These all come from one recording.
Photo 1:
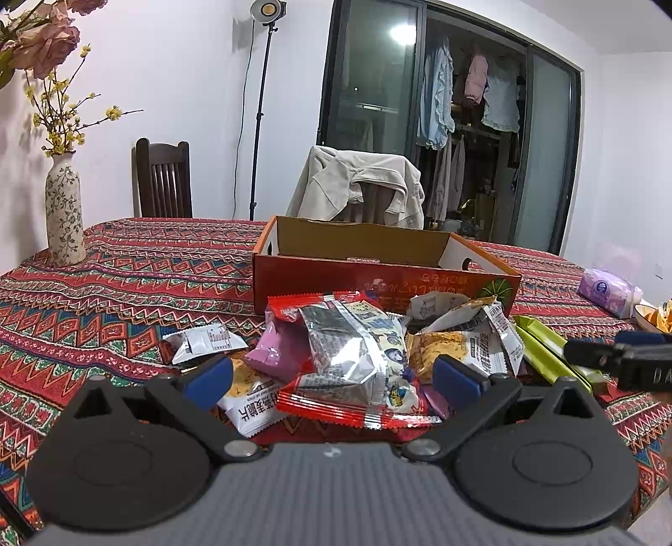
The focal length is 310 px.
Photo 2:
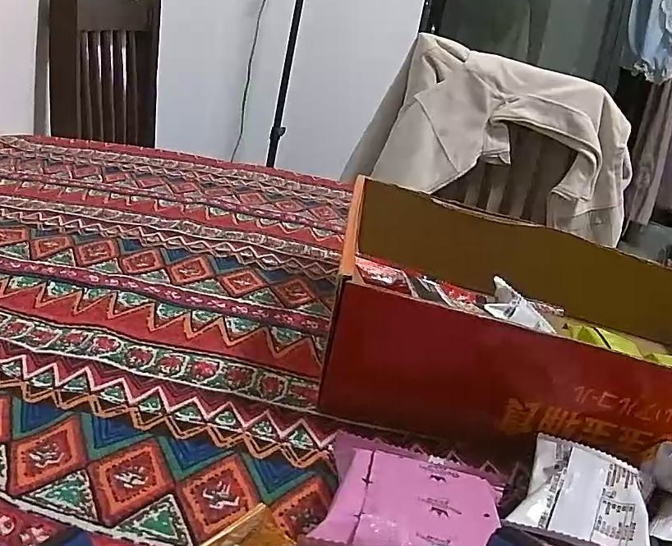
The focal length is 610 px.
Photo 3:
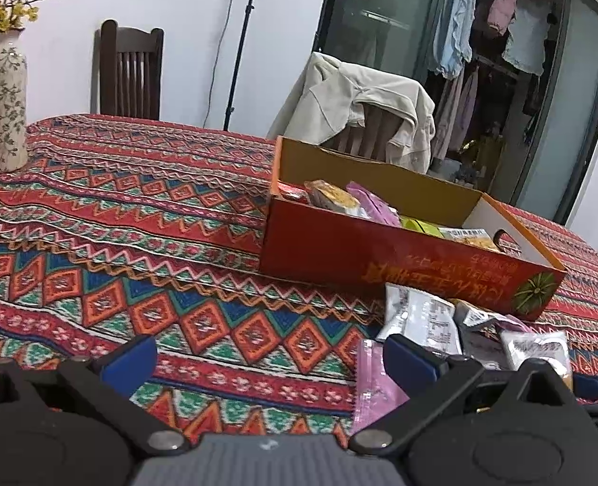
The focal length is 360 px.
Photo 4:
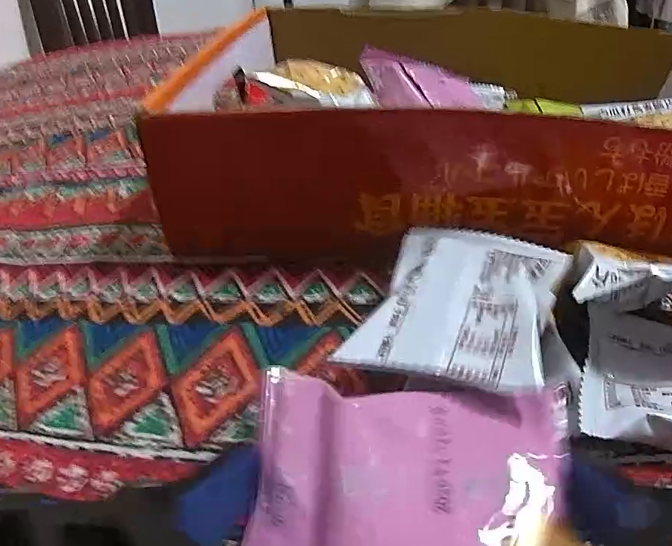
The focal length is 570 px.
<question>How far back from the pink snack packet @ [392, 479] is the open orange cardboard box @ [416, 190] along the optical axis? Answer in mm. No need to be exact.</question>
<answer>90mm farther.</answer>
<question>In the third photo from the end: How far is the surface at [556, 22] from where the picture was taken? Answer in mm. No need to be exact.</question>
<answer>Around 1951mm.</answer>
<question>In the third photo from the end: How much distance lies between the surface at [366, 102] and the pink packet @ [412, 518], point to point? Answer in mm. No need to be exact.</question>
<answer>My estimate is 1823mm.</answer>
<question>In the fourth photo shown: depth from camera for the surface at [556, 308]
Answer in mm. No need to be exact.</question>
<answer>Approximately 177mm.</answer>
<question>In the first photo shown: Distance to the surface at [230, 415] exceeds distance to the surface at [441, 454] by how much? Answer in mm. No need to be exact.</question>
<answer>The surface at [230, 415] sits 123mm further back.</answer>
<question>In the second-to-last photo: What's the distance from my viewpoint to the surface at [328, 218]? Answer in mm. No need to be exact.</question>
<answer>It's roughly 266mm from the lens.</answer>
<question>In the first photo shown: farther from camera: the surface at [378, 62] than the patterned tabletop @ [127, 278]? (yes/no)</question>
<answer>Yes</answer>
